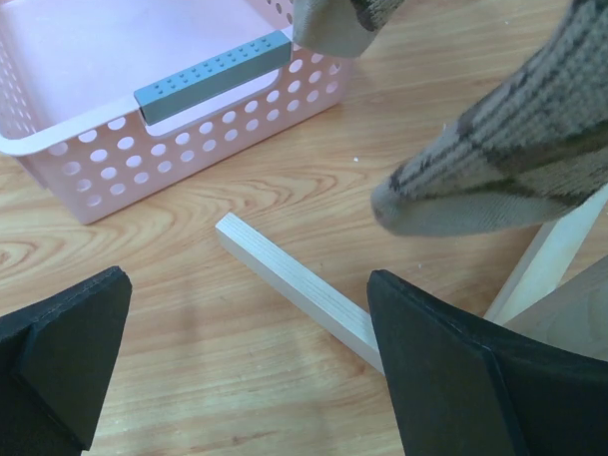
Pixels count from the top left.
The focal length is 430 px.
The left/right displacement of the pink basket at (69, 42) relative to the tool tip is 149 mm left.
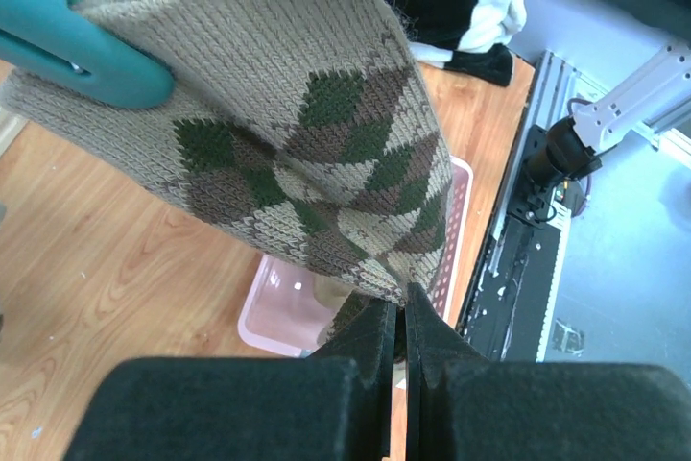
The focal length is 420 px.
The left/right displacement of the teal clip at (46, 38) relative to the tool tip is 58 mm left.
